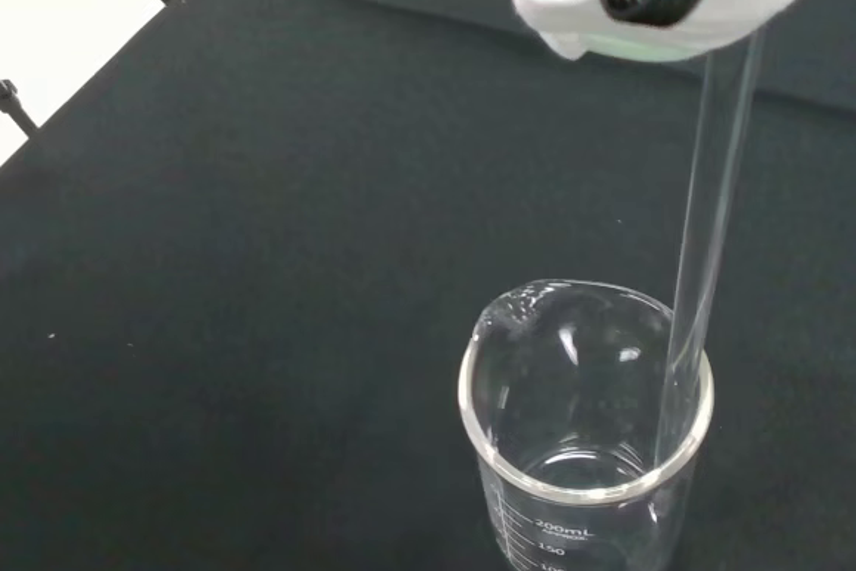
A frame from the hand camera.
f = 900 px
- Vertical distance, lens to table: 305 mm
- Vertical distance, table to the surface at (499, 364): 81 mm
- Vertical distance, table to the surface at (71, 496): 0 mm
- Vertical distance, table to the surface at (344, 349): 0 mm
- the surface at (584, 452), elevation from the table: 16 mm
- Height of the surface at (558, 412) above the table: 41 mm
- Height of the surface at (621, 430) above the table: 33 mm
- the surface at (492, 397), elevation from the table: 75 mm
